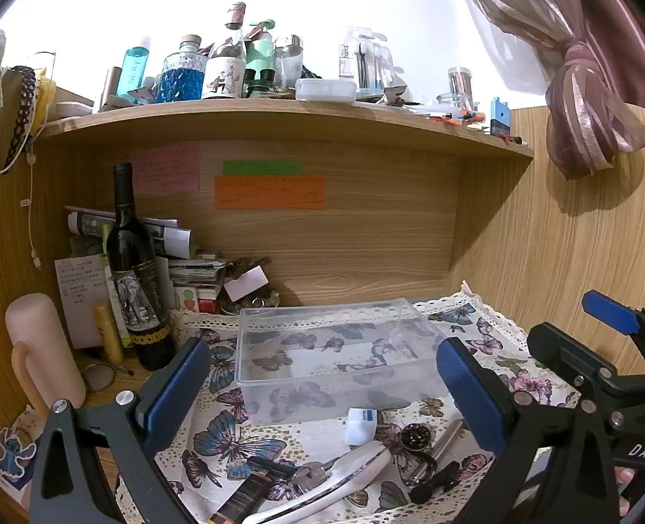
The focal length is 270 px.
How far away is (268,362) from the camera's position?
0.371 m

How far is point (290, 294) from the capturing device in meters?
0.546

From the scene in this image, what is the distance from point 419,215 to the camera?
561mm

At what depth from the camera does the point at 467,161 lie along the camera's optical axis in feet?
1.695

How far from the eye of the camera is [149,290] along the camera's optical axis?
30.3cm

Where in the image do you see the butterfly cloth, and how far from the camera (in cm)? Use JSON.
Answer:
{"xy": [492, 352], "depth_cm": 38.6}

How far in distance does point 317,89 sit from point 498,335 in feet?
1.659

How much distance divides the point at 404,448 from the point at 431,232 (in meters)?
0.465

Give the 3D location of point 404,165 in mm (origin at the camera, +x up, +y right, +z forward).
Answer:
(199, 168, 520)

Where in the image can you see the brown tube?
[244,492]

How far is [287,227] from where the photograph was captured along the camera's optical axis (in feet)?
1.664

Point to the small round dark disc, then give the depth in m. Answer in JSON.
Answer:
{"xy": [414, 434], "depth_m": 0.232}

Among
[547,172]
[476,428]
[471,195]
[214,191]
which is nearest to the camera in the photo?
[476,428]

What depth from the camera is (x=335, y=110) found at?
263mm

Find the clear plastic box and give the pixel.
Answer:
(332, 357)

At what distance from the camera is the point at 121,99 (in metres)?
0.218

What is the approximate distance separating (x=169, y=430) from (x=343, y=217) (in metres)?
0.492

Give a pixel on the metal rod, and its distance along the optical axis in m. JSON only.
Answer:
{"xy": [441, 446], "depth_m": 0.225}

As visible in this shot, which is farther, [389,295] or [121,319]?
[389,295]

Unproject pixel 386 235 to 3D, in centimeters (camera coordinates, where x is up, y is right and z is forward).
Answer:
(5.5, 13.3, 55.7)

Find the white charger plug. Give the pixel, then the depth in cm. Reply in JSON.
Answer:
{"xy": [361, 423], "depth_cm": 23.3}

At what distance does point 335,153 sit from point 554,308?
480 mm
